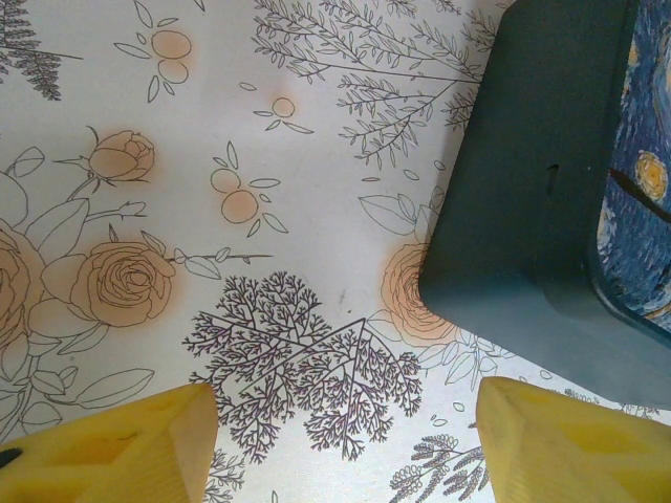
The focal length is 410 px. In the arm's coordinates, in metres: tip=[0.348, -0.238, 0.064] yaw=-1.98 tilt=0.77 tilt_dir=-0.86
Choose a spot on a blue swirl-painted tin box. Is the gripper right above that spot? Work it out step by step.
Blue swirl-painted tin box: pixel (548, 262)
Going straight down, the gripper lands at: (290, 385)
Offset right in the picture ≈ 0.042 m
Offset up in the picture ≈ 0.031 m
Picture right, in the arm's axes = (cos(yaw), sin(yaw)) = (cos(-1.98), sin(-1.98)) = (-0.398, -0.917)
Picture up, in the arm's axes = (-sin(yaw), cos(yaw)) = (0.917, -0.398)
Move = offset right * picture right + offset up * picture up = 0.042 * (-0.398, -0.917) + 0.031 * (0.917, -0.398) = (0.012, -0.051) m
Goal = tip + move = (0.348, -0.238) + (0.012, -0.051) = (0.360, -0.289) m
Length of the move = sqrt(0.012^2 + (-0.051)^2) = 0.052 m
Lined up (within 0.02 m)? 0.052 >= 0.02, so no
